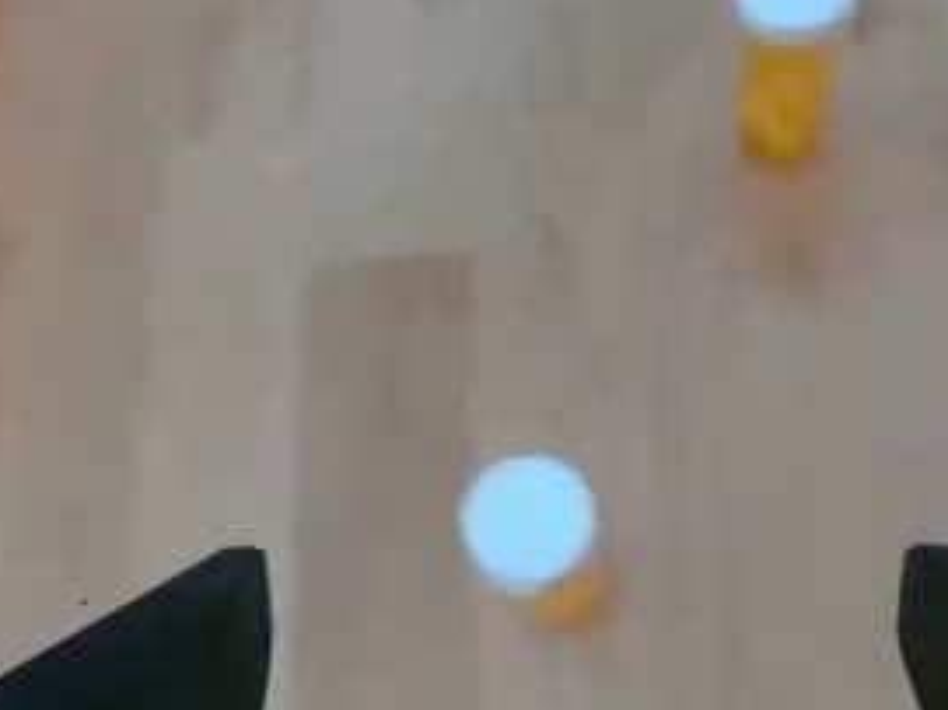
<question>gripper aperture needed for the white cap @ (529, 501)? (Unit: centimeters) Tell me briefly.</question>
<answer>The breadth of the white cap @ (529, 501) is about 2.6cm.</answer>
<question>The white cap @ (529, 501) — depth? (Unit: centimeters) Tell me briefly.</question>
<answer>In this image, the depth of the white cap @ (529, 501) is roughly 22.2cm.</answer>
